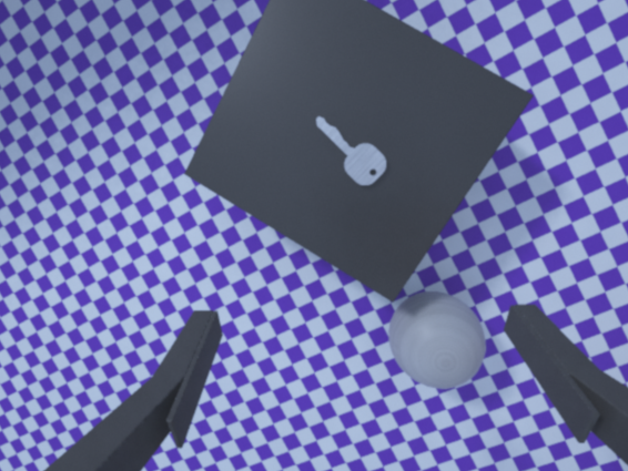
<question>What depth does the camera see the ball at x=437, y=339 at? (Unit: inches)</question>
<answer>8.4</answer>
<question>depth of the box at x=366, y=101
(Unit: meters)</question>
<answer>0.187</answer>
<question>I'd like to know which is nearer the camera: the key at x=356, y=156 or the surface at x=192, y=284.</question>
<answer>key at x=356, y=156</answer>
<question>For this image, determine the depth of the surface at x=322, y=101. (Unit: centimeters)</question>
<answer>19.0</answer>
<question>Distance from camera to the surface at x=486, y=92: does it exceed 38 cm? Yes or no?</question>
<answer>No.</answer>
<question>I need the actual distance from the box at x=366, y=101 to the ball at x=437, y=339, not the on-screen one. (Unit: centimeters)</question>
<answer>15.5</answer>
